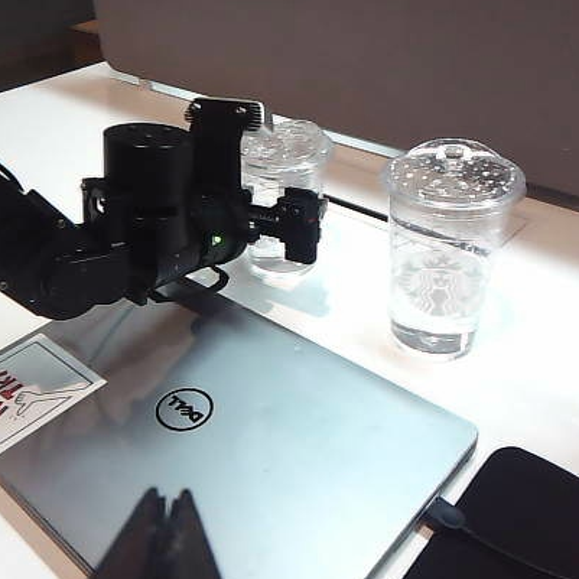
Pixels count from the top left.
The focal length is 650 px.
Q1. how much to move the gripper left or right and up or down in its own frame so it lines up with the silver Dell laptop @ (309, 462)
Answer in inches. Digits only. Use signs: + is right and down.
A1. 2.0, 9.4

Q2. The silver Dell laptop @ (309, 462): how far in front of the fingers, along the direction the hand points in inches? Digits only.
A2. 8.8

